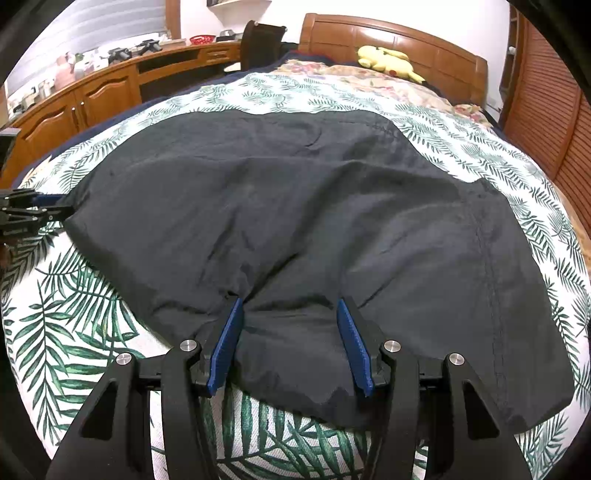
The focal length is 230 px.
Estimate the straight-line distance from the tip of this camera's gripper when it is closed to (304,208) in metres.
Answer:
0.062

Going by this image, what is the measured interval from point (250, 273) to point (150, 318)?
66mm

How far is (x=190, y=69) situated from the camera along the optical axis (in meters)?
1.075

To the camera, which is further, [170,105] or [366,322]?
[170,105]

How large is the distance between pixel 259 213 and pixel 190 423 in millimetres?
119

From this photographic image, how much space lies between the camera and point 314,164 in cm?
16.4

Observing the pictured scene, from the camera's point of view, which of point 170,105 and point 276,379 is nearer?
point 276,379

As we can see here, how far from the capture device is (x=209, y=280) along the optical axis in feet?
0.384

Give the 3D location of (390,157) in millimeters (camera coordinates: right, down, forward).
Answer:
(104, -90, 206)

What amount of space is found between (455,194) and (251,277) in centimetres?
21.0

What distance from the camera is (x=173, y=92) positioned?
1.097 meters

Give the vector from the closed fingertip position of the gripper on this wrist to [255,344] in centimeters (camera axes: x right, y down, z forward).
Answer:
(-1.8, 1.1, -2.8)

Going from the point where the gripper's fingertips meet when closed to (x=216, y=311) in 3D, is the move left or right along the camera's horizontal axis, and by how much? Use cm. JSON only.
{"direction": "left", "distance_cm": 3.9}

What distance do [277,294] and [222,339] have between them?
46mm

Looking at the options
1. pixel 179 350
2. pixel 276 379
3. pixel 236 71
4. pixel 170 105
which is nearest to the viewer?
pixel 179 350

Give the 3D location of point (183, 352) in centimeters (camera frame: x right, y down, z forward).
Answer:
(-3.8, 3.9, 6.8)

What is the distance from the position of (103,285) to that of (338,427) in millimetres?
186

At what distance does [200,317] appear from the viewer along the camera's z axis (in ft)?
0.352

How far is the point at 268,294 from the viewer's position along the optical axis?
0.393ft

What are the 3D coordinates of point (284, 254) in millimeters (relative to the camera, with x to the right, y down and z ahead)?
(-3, 6, 129)

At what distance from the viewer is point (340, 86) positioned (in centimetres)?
73.4

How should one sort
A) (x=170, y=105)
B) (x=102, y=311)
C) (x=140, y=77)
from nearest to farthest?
(x=102, y=311) < (x=170, y=105) < (x=140, y=77)

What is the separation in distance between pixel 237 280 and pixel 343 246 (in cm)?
6.5

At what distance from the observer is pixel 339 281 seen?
4.91 inches

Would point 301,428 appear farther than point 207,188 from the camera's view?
No

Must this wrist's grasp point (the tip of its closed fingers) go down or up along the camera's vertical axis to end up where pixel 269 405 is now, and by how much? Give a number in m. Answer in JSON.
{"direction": "down", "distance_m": 0.044}

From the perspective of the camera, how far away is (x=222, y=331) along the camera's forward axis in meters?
0.084
